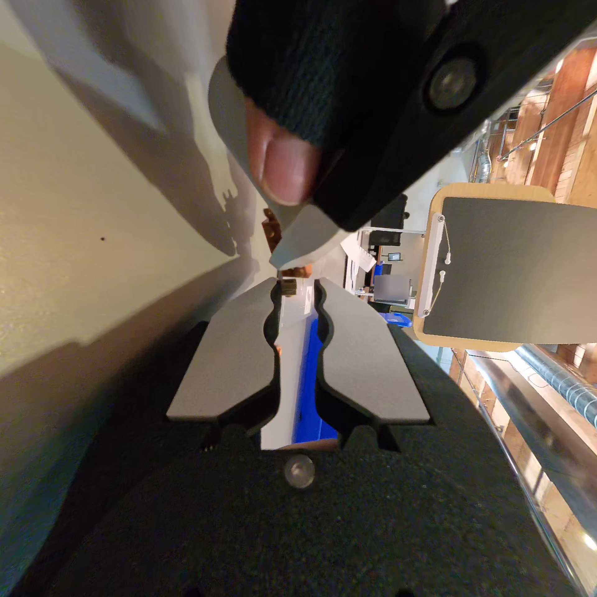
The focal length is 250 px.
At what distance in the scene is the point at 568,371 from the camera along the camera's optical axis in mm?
2570

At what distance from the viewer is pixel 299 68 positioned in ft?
0.15

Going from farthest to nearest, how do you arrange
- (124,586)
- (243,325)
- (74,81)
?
(243,325) > (74,81) > (124,586)

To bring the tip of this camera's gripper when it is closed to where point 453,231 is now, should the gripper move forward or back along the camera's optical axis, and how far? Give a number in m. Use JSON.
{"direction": "forward", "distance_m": 0.364}

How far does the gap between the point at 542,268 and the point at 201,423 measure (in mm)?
704

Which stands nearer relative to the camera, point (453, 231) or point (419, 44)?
point (419, 44)

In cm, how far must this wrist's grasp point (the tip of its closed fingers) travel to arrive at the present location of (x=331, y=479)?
10.6

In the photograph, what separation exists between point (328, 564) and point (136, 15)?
13.2 cm

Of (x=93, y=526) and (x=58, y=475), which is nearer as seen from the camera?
(x=93, y=526)

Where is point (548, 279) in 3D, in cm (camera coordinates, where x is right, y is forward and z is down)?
(52.3, 52.3, -4.0)

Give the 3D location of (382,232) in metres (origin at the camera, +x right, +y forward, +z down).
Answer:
(0.874, 2.604, -0.690)

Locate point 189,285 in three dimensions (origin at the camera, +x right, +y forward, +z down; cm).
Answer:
(-4.4, 10.0, -0.5)

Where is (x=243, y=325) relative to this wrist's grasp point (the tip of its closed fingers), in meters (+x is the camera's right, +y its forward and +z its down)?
(-0.020, -0.051, 0.020)

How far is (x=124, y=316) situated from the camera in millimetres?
76

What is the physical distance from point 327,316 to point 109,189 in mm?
79

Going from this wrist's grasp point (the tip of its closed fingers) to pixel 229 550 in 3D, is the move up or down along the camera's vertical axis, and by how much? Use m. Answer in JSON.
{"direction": "down", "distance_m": 0.050}

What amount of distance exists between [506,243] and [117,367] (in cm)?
65.5

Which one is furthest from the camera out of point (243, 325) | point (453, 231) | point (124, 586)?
point (453, 231)

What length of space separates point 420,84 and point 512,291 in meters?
0.65

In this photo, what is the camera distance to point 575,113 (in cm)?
360.2

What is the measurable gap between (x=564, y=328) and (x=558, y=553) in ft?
13.36

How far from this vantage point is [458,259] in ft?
1.69

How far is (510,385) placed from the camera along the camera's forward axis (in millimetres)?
3609

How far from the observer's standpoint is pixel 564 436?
266.4 centimetres

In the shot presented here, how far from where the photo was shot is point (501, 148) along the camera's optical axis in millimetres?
4970

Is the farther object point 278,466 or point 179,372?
point 179,372

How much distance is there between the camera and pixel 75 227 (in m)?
0.06
